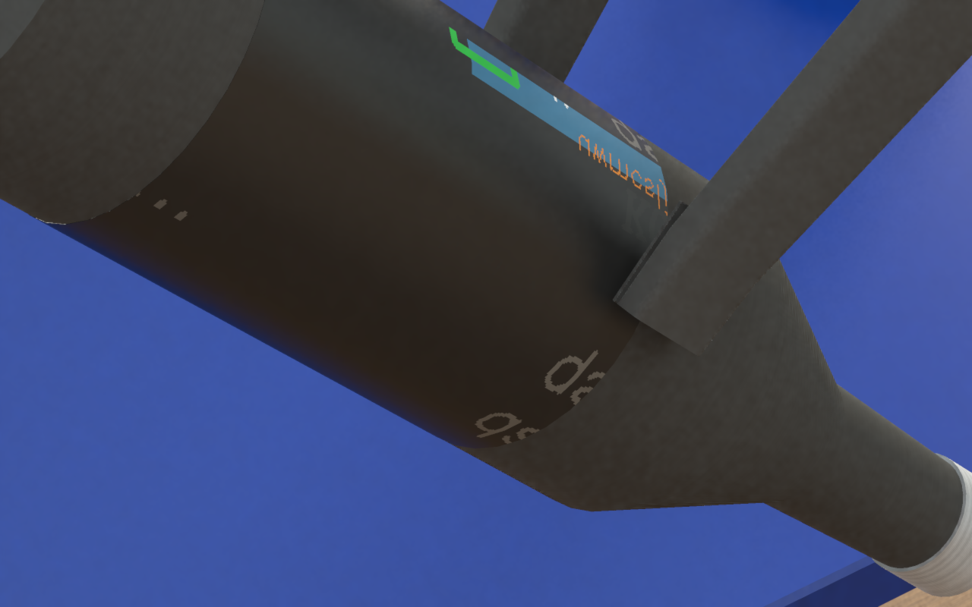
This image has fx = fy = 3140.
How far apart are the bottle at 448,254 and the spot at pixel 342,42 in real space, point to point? 48 mm.
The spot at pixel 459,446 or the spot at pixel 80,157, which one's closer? The spot at pixel 80,157.
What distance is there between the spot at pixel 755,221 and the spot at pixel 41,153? 143 mm.
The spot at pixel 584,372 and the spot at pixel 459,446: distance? 39 mm.
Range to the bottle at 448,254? 594 mm.
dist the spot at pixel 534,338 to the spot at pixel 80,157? 105 mm.
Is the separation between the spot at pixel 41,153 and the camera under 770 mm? Yes.
